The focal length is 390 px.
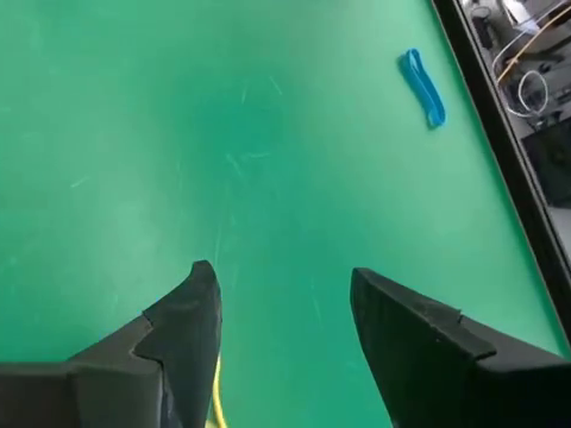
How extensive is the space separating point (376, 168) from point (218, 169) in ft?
0.449

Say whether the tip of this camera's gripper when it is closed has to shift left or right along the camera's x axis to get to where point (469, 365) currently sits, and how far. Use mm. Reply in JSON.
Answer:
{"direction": "right", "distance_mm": 26}

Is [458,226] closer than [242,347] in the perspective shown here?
No

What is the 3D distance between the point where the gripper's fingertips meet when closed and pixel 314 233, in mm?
144

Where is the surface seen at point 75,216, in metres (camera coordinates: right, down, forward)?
(-0.100, 0.001, 0.176)

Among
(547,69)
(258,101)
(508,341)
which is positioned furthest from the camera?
(547,69)

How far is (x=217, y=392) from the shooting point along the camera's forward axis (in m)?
0.185

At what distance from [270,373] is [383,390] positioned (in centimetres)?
12.7

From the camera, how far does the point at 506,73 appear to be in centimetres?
254.2

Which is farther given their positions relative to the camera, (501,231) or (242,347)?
(501,231)

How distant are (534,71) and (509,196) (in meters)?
2.705

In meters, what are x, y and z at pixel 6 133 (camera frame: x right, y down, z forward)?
(-0.131, -0.038, 0.170)

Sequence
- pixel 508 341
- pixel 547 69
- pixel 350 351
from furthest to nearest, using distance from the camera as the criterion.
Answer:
pixel 547 69 > pixel 350 351 > pixel 508 341

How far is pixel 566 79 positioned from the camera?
2.571 metres

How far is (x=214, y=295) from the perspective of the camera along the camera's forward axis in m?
0.087

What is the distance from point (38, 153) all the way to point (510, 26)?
3.095m

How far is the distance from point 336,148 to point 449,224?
125mm

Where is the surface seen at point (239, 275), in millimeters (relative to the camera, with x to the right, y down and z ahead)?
(-26, 34, 214)

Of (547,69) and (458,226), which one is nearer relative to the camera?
(458,226)

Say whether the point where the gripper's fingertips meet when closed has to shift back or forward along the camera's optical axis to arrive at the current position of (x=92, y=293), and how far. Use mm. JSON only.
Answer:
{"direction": "forward", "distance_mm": 60}

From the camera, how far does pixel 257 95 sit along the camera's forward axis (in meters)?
0.264

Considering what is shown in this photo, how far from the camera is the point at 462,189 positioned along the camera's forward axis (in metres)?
0.365

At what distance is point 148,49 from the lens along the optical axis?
227 millimetres

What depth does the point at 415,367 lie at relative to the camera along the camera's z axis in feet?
0.250

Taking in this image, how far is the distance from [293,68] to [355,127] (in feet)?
0.219

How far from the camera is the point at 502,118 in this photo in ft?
1.360

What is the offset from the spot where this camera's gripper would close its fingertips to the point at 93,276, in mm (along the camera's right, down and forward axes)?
(-91, 10, 63)
